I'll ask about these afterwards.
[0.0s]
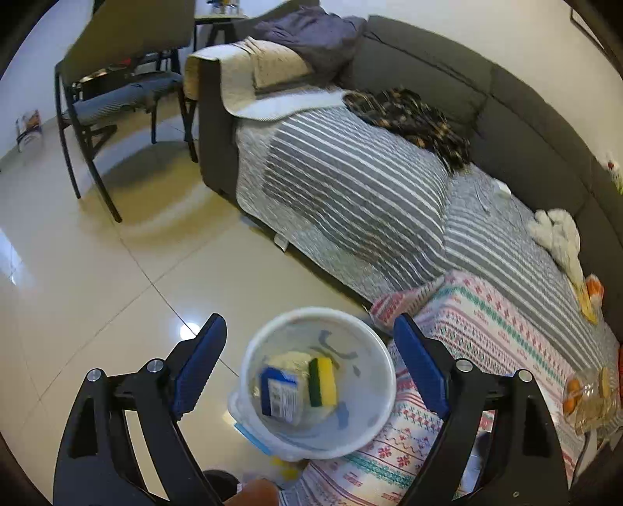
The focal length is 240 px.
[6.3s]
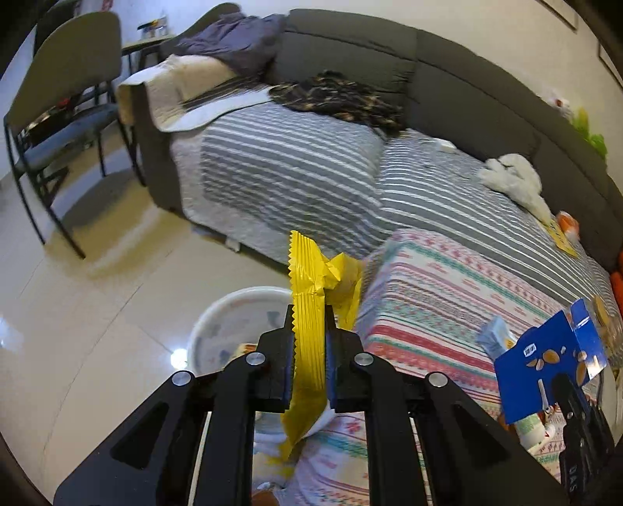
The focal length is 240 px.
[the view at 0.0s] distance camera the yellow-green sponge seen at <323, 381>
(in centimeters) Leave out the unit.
35.0
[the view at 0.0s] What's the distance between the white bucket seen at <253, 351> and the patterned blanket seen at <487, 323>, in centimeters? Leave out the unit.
37.0
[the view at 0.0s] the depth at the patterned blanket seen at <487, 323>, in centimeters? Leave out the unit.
31.5
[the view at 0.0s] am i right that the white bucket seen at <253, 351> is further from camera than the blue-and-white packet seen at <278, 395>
no
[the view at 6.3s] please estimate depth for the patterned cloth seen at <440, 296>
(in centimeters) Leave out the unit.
31.4
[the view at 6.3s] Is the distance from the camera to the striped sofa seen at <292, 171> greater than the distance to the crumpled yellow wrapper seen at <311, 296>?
yes
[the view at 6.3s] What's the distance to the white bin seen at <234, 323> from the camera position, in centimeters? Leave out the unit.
30.8
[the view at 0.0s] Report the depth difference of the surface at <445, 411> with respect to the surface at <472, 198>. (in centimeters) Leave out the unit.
-43.2
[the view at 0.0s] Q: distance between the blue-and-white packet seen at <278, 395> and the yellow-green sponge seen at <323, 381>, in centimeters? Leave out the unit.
8.0
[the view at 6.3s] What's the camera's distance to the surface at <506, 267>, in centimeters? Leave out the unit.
37.3
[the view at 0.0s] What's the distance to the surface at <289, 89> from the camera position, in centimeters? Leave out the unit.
60.1
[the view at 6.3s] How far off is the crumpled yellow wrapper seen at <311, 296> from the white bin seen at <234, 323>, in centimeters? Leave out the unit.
24.8
